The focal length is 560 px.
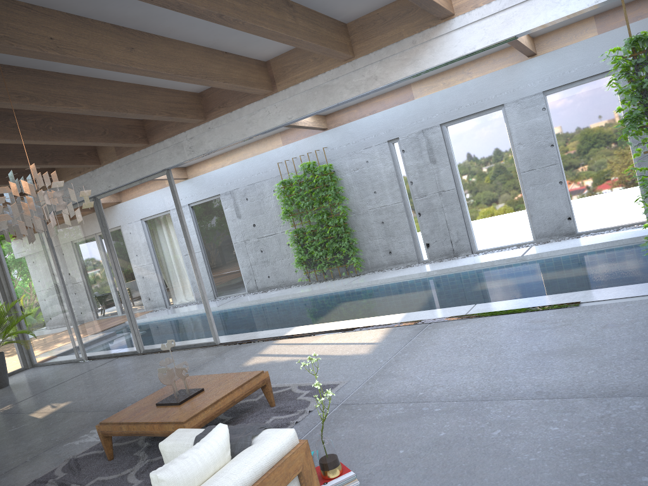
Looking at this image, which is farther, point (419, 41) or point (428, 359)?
point (419, 41)

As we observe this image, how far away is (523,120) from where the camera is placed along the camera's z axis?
9527 millimetres

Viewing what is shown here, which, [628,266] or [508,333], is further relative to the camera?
[628,266]

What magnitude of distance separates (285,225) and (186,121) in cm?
540

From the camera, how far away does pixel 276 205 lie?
1255cm

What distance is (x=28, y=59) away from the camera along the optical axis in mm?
5374

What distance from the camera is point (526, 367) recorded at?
14.5ft

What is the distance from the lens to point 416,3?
5.10m

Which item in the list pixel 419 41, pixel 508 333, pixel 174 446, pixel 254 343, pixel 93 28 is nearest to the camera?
pixel 174 446

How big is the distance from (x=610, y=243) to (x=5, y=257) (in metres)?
10.8

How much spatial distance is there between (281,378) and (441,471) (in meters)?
2.89

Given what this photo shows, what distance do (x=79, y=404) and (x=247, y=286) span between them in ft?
21.5

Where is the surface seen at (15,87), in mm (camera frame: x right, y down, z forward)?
(-2972, -1497, 5406)

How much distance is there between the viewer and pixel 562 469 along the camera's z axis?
2.93 meters

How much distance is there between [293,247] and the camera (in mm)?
12380

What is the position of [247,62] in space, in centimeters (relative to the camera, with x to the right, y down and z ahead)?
(-90, -211, 656)

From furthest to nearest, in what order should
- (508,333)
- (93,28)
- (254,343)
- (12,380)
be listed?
(12,380) → (254,343) → (508,333) → (93,28)

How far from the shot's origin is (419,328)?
21.0 feet

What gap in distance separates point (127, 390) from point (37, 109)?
3575 mm

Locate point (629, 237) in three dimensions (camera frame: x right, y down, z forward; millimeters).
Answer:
(4462, -79, 8200)

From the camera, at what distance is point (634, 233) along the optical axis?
8381 mm

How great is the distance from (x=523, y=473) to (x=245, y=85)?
16.4 ft
